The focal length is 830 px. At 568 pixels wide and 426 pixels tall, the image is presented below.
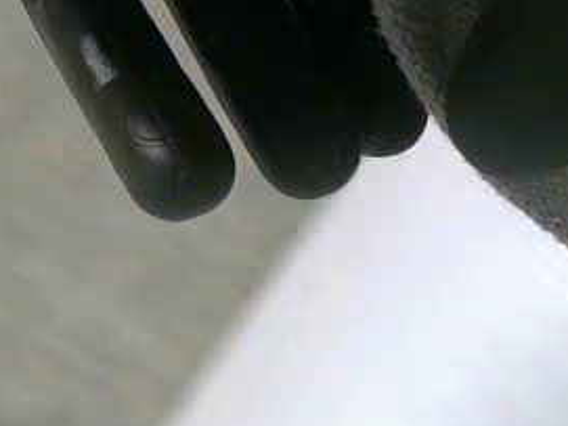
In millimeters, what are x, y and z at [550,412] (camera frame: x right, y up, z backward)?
(129, -97, -388)

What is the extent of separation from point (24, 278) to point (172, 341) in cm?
13.7

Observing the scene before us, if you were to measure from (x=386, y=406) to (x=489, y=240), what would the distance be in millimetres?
123

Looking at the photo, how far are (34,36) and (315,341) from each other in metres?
0.33

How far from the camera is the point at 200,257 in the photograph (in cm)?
75.0

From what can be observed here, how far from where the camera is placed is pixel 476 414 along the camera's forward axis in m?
0.43

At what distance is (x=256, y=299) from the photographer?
2.508ft

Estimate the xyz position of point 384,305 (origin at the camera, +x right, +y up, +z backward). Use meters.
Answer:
(0.071, -0.065, -0.576)

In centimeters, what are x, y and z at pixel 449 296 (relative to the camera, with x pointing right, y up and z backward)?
(10.6, -5.3, -51.6)

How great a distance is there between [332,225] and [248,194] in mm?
83

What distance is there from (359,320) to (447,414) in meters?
0.15

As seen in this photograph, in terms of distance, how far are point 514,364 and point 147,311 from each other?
1.316ft

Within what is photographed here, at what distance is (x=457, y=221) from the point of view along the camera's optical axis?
55.9cm

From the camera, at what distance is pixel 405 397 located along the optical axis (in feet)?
1.61

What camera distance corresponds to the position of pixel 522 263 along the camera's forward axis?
18.69 inches

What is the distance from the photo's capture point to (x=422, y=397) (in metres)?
0.48

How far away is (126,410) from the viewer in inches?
30.08

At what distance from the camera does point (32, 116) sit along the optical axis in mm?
690
